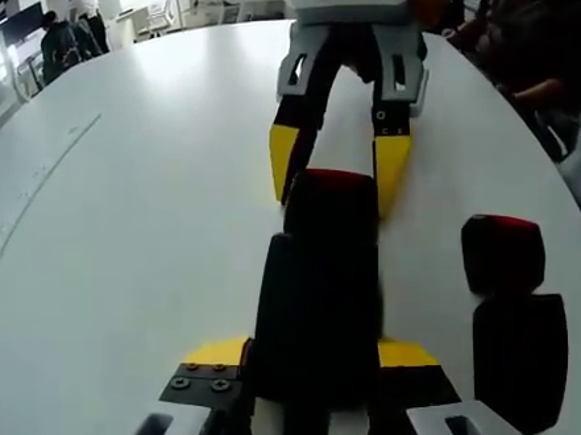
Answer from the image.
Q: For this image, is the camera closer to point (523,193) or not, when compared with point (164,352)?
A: no
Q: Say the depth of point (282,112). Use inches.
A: 6.7 inches
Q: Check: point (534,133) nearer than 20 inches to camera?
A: yes
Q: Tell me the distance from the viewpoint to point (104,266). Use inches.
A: 6.3 inches
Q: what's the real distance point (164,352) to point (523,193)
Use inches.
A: 11.2 inches
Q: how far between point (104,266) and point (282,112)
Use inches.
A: 6.3 inches
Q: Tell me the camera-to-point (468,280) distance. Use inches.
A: 5.2 inches
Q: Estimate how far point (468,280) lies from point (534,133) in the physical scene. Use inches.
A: 10.4 inches
